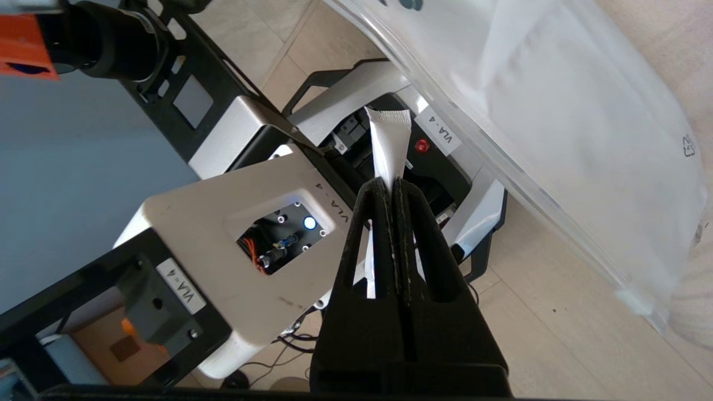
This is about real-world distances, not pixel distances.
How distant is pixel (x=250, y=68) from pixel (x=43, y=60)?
It comes to 94 cm.
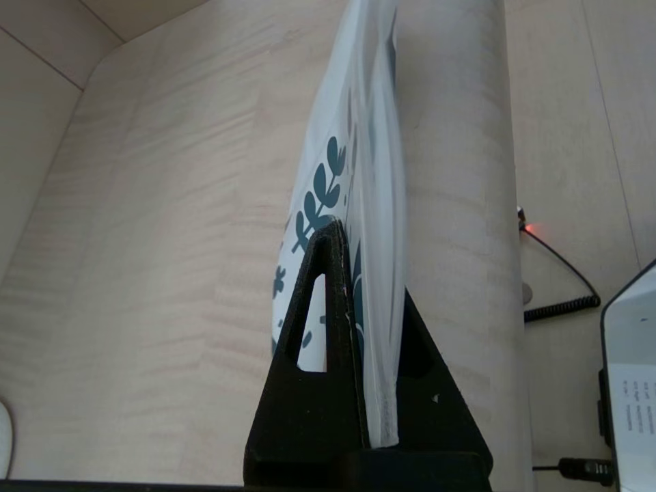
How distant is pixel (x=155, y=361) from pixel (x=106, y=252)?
It comes to 10 cm.
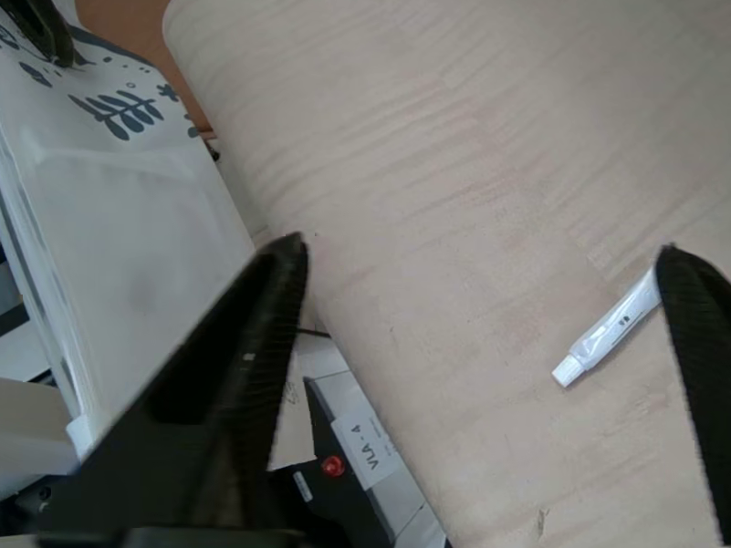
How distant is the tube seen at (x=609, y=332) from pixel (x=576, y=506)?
It comes to 8 cm.
